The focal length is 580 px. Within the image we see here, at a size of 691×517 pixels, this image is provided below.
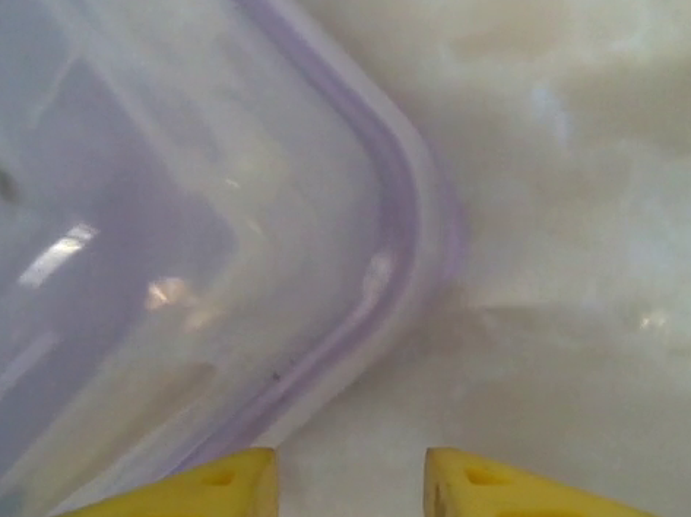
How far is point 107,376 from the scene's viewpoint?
19.3 cm

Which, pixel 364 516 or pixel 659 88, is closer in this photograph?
pixel 659 88

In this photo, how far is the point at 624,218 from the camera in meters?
0.14

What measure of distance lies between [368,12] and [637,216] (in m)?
0.09

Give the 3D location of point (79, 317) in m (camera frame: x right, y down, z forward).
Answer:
(-0.091, 0.020, 0.196)

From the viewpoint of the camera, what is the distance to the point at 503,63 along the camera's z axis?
0.499ft

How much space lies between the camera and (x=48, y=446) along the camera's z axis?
0.20 metres

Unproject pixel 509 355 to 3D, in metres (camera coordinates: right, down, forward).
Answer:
(0.044, 0.026, 0.153)

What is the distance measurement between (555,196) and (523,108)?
0.081 ft

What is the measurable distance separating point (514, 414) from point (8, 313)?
0.18 m

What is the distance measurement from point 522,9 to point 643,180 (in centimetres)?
5.5

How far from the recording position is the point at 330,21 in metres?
0.17

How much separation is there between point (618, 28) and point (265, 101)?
99mm

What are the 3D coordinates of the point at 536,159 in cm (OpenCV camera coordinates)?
(5.0, -2.6, 14.9)

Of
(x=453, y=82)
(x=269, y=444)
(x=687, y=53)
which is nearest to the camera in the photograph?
(x=687, y=53)

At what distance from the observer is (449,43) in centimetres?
15.7

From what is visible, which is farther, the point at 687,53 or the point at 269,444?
the point at 269,444

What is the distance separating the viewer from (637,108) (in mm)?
141

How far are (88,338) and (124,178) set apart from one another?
56mm

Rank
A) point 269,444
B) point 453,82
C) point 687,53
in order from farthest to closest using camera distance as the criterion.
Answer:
point 269,444 > point 453,82 > point 687,53

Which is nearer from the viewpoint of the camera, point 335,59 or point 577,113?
point 577,113

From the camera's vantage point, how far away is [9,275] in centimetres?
20.5

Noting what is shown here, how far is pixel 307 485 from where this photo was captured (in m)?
0.17
